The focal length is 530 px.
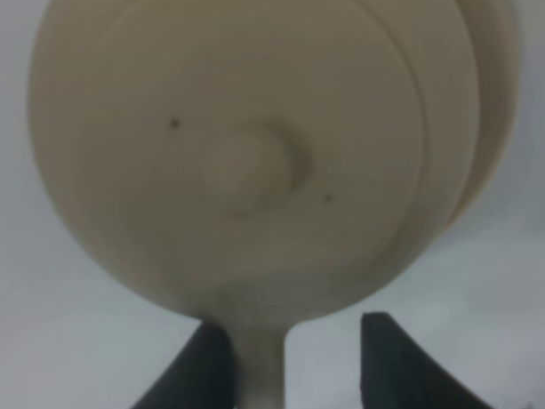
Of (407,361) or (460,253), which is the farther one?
(460,253)

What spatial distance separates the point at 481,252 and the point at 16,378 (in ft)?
0.572

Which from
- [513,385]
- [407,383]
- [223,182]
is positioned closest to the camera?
[407,383]

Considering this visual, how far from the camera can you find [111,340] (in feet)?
0.633

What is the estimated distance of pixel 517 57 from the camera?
132 mm

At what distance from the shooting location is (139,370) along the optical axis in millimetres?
197

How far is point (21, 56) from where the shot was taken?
0.507 ft

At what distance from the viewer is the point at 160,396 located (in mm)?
84

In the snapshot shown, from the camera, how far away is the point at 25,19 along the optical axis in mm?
150

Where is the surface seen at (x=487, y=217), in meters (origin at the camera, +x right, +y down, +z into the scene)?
(0.062, 0.004, 0.157)

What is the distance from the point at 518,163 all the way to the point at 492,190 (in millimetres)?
10

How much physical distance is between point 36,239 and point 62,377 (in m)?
0.058

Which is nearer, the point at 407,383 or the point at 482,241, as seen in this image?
the point at 407,383

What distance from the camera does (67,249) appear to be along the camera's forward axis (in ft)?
0.589

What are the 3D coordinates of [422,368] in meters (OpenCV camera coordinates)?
(0.025, 0.027, 0.090)

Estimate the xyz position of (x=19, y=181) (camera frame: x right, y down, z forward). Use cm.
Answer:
(-8.1, -0.7, 17.1)

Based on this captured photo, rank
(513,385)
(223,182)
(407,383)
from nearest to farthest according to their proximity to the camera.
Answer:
(407,383)
(223,182)
(513,385)

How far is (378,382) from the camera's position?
0.094 meters

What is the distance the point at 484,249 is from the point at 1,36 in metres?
0.153

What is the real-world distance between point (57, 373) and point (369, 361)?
0.484 ft

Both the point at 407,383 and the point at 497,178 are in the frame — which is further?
the point at 497,178

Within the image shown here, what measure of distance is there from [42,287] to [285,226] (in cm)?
10.1

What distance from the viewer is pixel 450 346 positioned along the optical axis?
17.6 centimetres
